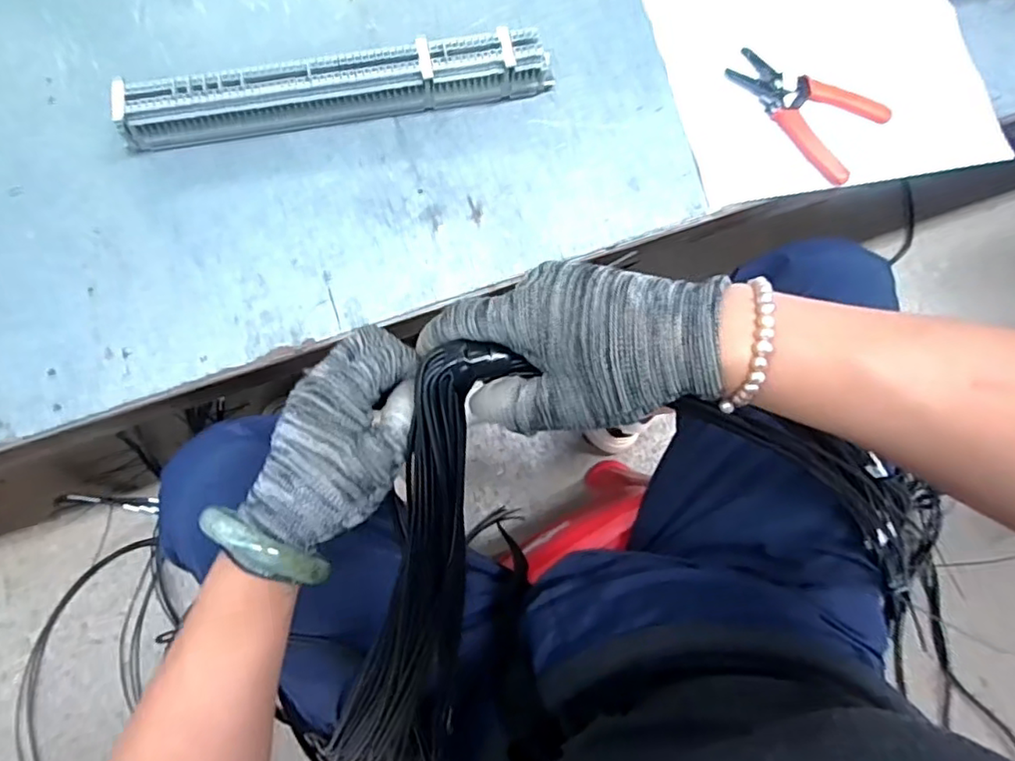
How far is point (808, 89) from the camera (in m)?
0.56
